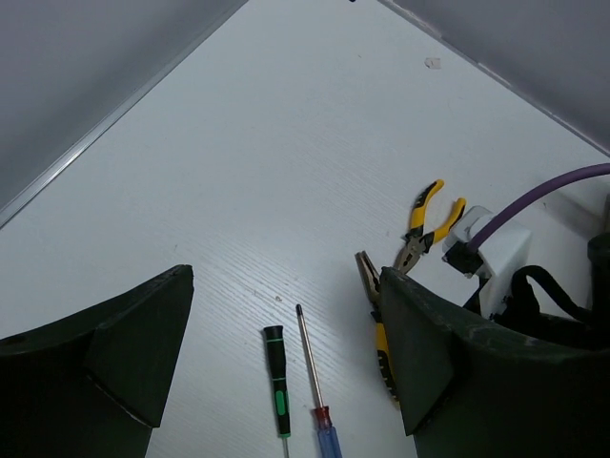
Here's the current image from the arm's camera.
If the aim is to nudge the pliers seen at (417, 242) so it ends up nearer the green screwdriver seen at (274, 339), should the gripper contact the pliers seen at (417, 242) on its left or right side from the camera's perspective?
right
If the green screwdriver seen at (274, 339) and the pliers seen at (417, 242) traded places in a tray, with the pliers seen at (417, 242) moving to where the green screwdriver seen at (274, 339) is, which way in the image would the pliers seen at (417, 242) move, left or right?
left
